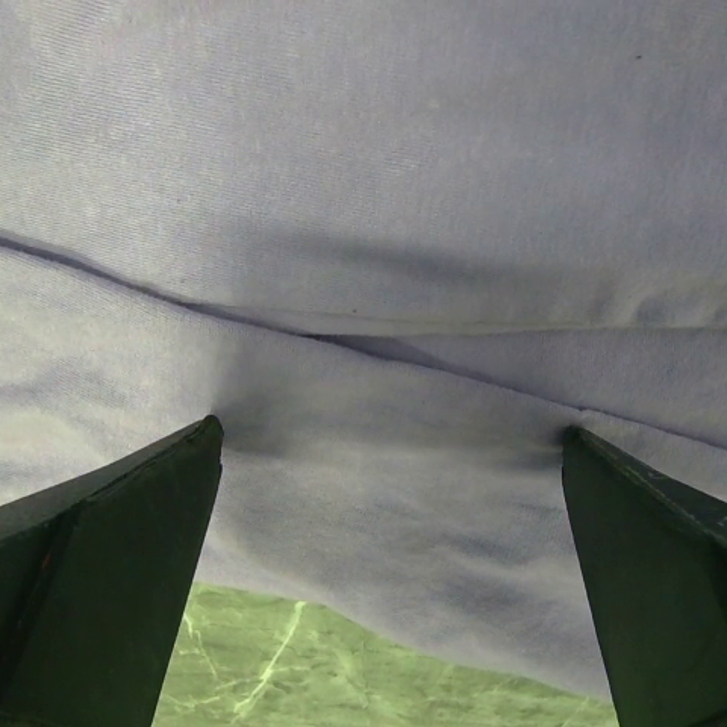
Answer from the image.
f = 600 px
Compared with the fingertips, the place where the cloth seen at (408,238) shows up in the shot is higher.
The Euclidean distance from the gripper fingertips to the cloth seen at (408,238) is 0.05 meters.
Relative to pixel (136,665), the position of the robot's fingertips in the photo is higher.
